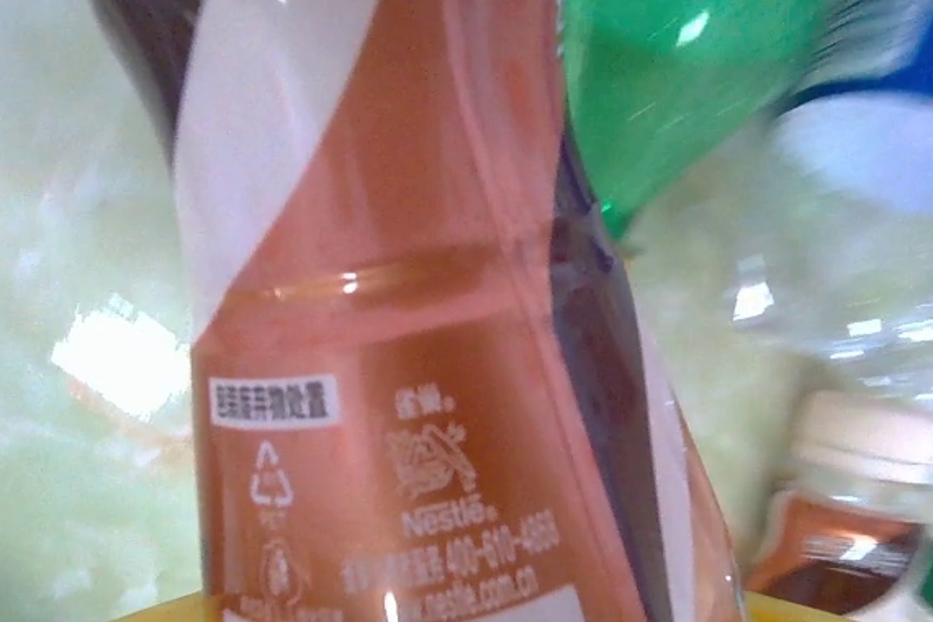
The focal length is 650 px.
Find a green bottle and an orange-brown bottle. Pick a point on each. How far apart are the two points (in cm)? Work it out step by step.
Green bottle: at (671, 61), depth: about 10.1 cm
Orange-brown bottle: at (460, 570), depth: about 4.9 cm
Difference in the image plane: about 7.1 cm
Depth difference = 10.1 - 4.9 = 5.2 cm
Total distance = sqrt(difference in the image plane^2 + depth difference^2) = sqrt(7.1^2 + 5.2^2) = 8.8 cm
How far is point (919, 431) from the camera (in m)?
0.156
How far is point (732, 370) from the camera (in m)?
0.175
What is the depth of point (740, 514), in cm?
18.8
